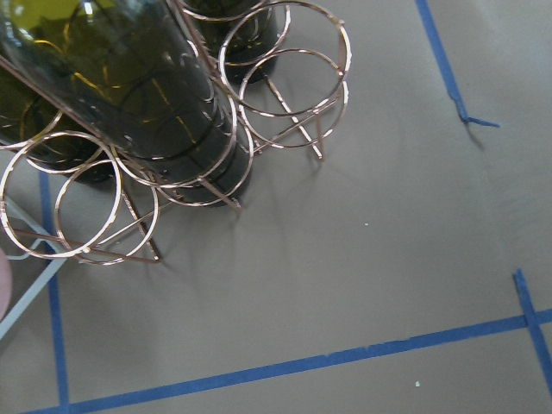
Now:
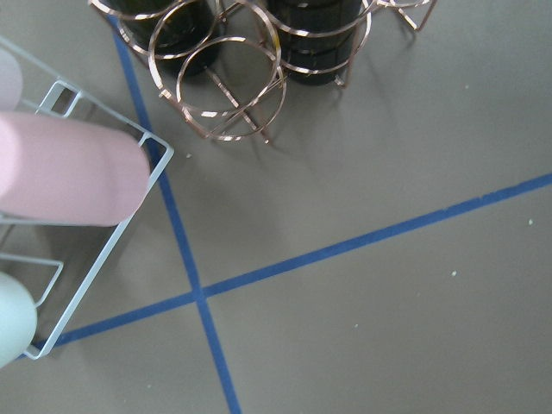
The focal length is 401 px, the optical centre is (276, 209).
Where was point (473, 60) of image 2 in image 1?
[377, 197]
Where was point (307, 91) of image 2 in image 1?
[205, 210]
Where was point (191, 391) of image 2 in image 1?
out of view
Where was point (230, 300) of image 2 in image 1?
out of view
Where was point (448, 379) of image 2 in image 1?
out of view
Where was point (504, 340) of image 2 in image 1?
out of view
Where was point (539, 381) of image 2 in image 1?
out of view
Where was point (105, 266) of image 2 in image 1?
out of view
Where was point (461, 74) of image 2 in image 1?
[363, 210]
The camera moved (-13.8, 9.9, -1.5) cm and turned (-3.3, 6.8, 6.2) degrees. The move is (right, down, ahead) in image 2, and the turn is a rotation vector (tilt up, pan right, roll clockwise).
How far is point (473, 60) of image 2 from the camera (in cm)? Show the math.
In image 1: (377, 197)
Lens distortion: small
Without the rotation = (377, 197) rotated by (3.3, -6.8, -6.2) degrees = (325, 166)
Parallax in x = 325 − 473 = -148 px
Pixels from centre = 325 − 276 = 49 px
Depth = (focal length × move right − pixels from centre × move ahead) ÷ parallax = (401 × (-13.8) − 49 × (-1.5)) ÷ (-148) = (-5533.8 − (-73.5)) ÷ (-148) = -5460.3 ÷ (-148) = 36.9 cm
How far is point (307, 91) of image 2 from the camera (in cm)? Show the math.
In image 1: (205, 210)
Lens distortion: small
Without the rotation = (205, 210) rotated by (3.3, -6.8, -6.2) degrees = (154, 197)
Parallax in x = 154 − 307 = -153 px
Pixels from centre = 154 − 276 = -122 px
Depth = (focal length × move right − pixels from centre × move ahead) ÷ parallax = (401 × (-13.8) − (-122) × (-1.5)) ÷ (-153) = (-5533.8 − 183) ÷ (-153) = -5716.8 ÷ (-153) = 37.4 cm
